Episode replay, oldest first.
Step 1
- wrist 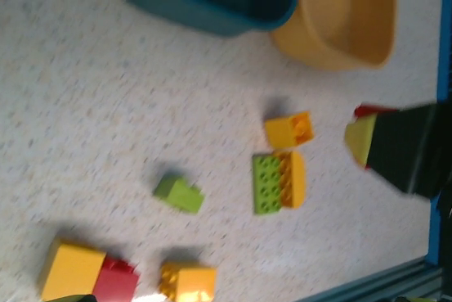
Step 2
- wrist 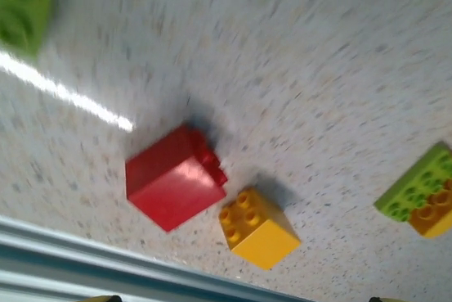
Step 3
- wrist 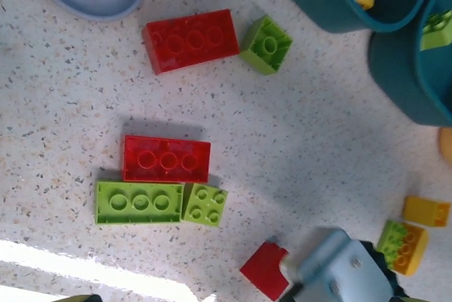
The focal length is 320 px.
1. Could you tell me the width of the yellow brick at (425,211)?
~3.2 cm.
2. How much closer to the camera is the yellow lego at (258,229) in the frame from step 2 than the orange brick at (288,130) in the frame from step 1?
13.8 cm.
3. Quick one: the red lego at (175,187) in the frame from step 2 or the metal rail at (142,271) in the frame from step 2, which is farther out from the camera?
The metal rail.
